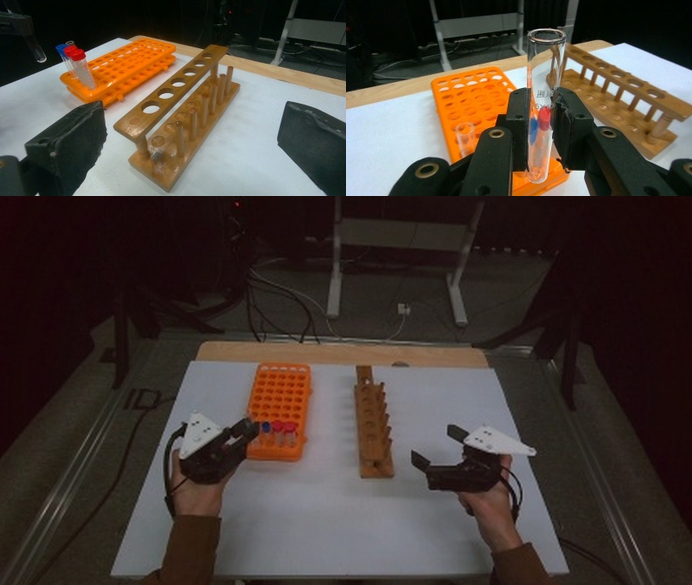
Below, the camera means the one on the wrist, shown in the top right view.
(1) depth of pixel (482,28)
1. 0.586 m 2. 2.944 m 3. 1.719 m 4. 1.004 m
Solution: 3
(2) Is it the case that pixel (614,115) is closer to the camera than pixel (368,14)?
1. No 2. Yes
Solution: 2
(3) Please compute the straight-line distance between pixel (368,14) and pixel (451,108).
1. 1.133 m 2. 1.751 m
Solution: 2
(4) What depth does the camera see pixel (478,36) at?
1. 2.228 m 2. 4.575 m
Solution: 1
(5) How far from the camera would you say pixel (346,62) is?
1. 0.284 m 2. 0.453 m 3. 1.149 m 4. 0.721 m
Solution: 3
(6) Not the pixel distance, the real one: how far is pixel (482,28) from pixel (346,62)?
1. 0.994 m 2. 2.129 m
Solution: 1
